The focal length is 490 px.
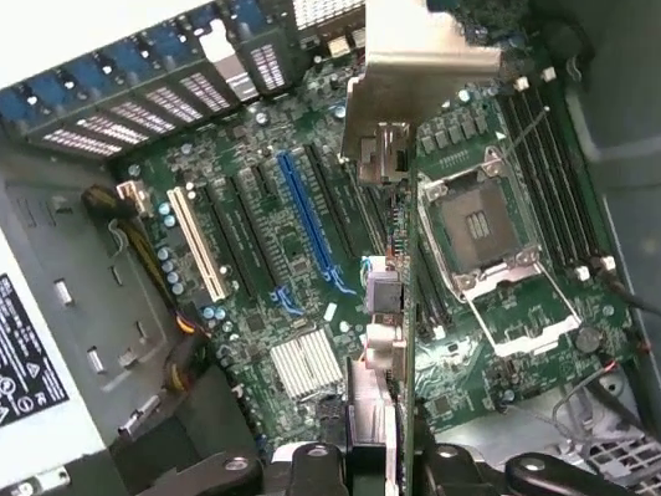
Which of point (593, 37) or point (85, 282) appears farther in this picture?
point (593, 37)

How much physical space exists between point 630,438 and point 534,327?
0.122m

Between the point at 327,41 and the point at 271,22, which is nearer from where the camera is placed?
the point at 271,22

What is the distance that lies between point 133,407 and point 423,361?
20.8 cm

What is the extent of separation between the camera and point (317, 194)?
1.192 ft

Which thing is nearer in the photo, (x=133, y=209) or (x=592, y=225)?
(x=133, y=209)

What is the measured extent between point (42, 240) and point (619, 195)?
0.362 m

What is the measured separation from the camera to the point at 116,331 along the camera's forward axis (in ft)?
0.932

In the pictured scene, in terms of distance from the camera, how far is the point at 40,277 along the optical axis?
23.5cm

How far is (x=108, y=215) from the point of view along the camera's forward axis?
0.305 meters

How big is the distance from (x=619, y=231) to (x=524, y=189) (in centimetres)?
7.5

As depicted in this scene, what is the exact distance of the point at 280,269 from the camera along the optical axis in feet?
1.205

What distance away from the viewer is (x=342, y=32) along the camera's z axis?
340 mm

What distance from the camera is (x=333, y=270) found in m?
0.357

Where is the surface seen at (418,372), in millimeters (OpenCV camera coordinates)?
(68, 96, 373)

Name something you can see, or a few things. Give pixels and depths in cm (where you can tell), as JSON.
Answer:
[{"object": "motherboard", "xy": [259, 254], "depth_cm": 35.9}, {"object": "gpu", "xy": [393, 328]}]

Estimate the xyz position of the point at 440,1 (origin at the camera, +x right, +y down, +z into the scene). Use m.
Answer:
(0.077, -0.172, 0.346)

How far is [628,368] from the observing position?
0.387 metres
